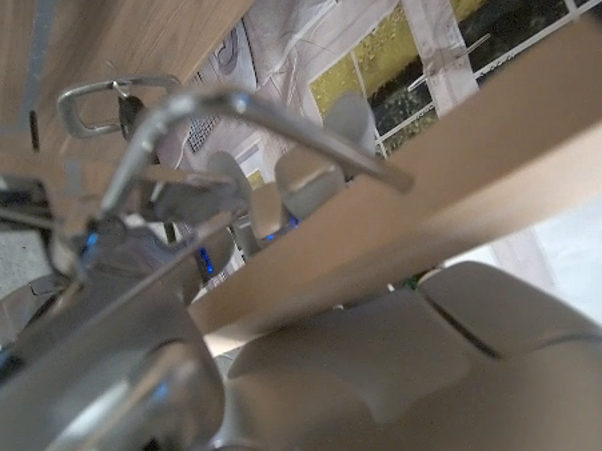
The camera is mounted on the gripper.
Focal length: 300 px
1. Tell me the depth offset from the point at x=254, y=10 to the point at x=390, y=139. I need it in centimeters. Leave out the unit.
-11.4
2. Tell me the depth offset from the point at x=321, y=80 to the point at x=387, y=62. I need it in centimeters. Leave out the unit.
-7.0
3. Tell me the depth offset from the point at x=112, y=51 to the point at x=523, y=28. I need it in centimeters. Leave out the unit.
-16.7
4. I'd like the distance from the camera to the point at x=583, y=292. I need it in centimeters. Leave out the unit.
30.6
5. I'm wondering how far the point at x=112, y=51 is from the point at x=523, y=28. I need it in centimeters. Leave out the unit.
51.7
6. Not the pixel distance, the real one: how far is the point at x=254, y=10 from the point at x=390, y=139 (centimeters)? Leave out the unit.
31.6
